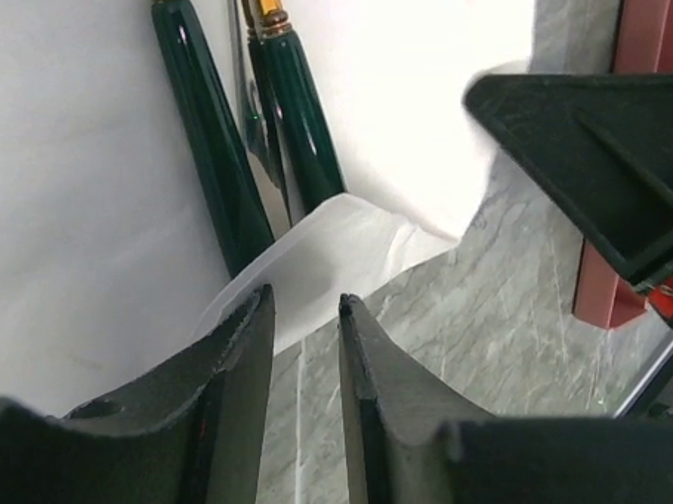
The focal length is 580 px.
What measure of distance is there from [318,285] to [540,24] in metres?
0.151

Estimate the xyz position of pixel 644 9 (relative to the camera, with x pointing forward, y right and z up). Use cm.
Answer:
(26.1, 14.0, 11.1)

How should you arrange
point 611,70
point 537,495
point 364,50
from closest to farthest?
point 537,495 → point 364,50 → point 611,70

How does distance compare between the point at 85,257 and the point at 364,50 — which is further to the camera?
the point at 364,50

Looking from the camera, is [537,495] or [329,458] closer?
[537,495]

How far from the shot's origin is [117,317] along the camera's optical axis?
0.145 m

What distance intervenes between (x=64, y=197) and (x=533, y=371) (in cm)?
24.9

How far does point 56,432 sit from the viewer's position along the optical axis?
4.1 centimetres

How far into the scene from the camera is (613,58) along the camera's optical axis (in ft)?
0.912

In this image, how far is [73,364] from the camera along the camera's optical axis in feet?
0.460

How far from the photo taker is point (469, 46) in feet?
0.651

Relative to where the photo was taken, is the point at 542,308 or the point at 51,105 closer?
the point at 51,105

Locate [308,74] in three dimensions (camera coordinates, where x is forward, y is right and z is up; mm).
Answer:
(151, -7, 47)

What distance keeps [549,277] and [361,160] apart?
149 mm

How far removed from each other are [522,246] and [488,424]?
24.3 centimetres

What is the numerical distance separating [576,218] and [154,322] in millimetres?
125

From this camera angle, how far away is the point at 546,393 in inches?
12.55

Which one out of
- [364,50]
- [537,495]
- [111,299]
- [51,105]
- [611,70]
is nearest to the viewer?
[537,495]

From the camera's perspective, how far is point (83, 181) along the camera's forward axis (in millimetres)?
131

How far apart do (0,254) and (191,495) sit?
8.1 cm

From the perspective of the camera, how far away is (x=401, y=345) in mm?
223

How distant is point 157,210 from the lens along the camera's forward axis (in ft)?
0.473

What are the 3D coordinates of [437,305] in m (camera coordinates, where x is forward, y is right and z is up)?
(0.232, 0.040, -0.021)
